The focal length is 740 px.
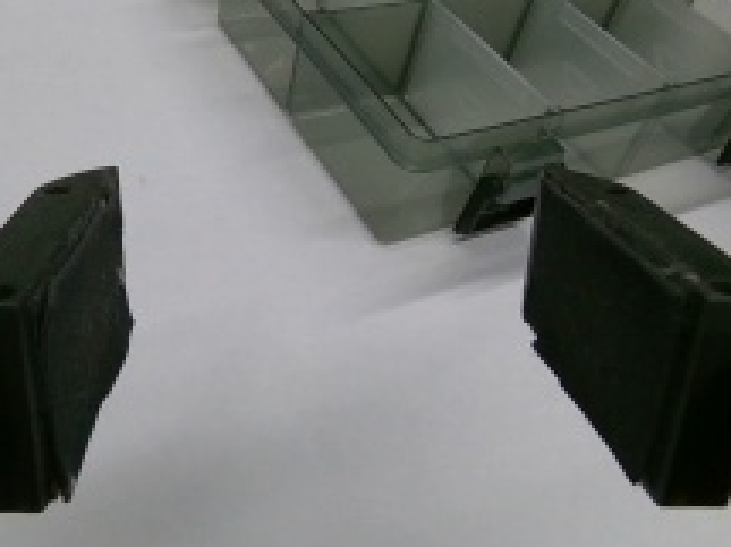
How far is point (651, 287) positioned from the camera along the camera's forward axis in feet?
0.272

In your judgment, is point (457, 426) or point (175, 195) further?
point (175, 195)

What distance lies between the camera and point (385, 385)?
0.190m

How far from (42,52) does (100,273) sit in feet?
0.637

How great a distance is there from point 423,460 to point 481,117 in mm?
112

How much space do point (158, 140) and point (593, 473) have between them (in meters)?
0.156

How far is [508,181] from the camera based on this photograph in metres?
0.209

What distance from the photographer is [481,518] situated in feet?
0.569

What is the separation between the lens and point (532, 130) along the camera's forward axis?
208 millimetres

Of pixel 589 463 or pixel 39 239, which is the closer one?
pixel 39 239

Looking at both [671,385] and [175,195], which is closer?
[671,385]

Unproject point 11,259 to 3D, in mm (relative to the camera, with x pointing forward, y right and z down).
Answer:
(76, -38, -1)

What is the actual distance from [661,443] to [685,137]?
212mm

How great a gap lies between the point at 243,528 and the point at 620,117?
15.9cm

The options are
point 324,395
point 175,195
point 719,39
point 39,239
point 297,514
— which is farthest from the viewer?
point 719,39

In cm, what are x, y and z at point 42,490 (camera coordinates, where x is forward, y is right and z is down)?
(7.6, -3.4, 2.3)

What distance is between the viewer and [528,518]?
17.6cm

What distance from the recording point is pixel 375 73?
0.839 ft

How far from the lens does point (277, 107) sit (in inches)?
9.99

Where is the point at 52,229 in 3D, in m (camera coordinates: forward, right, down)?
(0.082, -0.036, -0.005)

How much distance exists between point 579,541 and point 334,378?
66 mm

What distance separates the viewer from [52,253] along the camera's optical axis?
0.254ft

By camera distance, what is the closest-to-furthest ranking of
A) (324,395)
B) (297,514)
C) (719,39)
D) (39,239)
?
1. (39,239)
2. (297,514)
3. (324,395)
4. (719,39)
